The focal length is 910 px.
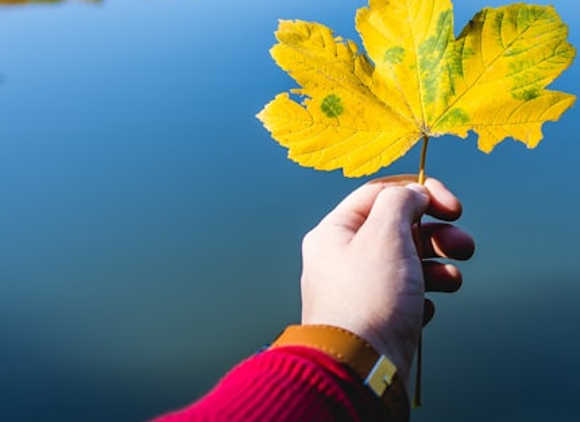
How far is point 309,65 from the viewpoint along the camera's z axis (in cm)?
130

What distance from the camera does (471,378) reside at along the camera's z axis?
13.3ft

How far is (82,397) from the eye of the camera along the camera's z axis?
416 cm

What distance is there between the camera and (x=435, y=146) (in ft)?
19.5

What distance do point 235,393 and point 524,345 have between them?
11.5 feet

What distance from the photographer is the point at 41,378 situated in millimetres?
4308

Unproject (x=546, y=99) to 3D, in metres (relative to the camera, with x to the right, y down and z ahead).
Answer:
(0.37, -0.16, 1.28)

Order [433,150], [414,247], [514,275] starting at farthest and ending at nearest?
[433,150], [514,275], [414,247]

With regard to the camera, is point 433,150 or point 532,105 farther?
point 433,150

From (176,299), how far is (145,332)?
0.93 feet

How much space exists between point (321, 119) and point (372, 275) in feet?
0.97

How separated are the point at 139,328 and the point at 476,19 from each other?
3.62 metres

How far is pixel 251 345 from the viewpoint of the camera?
4407 millimetres

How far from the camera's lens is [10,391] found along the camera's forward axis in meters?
4.21

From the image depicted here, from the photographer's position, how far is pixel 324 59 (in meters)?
1.30

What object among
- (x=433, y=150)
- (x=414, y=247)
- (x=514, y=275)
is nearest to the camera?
(x=414, y=247)

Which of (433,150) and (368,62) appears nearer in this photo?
(368,62)

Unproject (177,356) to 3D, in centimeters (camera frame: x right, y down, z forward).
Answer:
(-51, 68, 438)

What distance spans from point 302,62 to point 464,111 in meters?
0.24

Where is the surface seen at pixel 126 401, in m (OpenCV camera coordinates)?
(-0.70, 0.82, 4.12)

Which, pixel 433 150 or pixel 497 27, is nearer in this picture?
pixel 497 27

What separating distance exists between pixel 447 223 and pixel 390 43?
0.31 meters

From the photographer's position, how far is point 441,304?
4.52 metres
